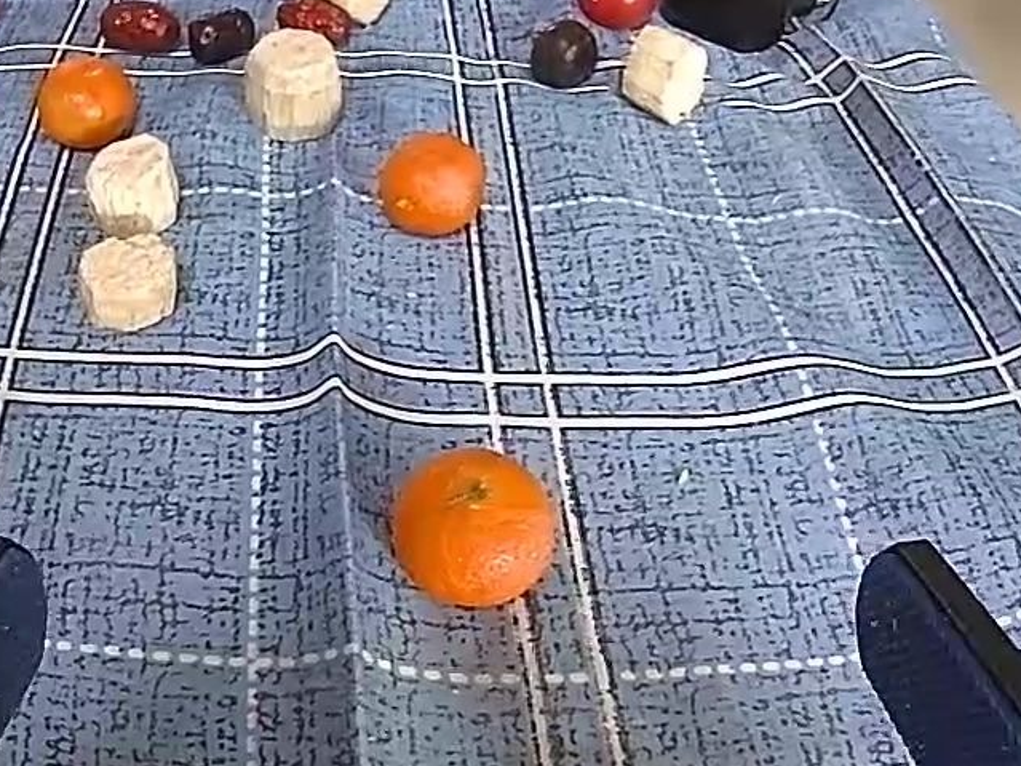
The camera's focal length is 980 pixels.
In standard pixel coordinates, does the large orange near (468, 515) have a larger x-coordinate than the beige chunk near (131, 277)? Yes
To stack the large orange near (468, 515) on top of the beige chunk, which way across the picture must the large orange near (468, 515) be moved, left or right? Left
Measuring distance in pixels from the image's bottom edge, which of the beige chunk or the large orange near (468, 515) is farther? The beige chunk
